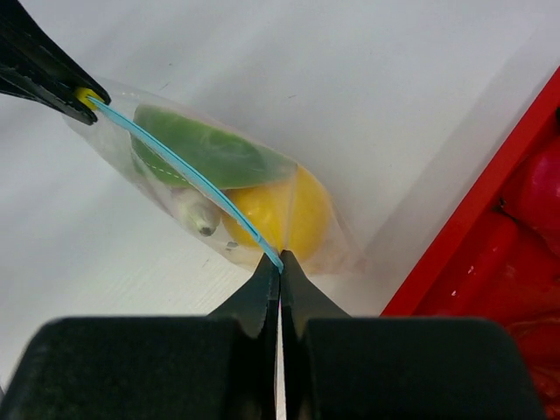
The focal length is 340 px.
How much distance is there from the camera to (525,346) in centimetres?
23.7

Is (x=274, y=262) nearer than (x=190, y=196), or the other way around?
(x=274, y=262)

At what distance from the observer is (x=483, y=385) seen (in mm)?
30

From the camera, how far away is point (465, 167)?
0.298m

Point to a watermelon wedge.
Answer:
(203,146)

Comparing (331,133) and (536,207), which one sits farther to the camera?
(331,133)

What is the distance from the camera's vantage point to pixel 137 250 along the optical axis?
1.087 ft

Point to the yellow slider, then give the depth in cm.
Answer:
(85, 94), 17.3 cm

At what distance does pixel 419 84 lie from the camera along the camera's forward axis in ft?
1.095

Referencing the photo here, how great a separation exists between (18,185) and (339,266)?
1.220 feet

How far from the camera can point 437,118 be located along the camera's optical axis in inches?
12.54

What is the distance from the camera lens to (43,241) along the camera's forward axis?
1.169 ft

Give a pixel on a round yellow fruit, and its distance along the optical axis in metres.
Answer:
(282, 210), 0.208 metres

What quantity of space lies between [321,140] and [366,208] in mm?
82

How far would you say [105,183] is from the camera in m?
0.365

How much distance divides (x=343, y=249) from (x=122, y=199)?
0.232 metres

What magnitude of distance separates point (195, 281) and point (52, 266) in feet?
0.521

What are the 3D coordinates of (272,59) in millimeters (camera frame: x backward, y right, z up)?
(-379, -12, 172)

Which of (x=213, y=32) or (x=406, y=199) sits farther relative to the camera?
(x=213, y=32)

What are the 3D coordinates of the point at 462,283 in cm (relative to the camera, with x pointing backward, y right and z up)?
(-24.2, 12.7, -4.9)
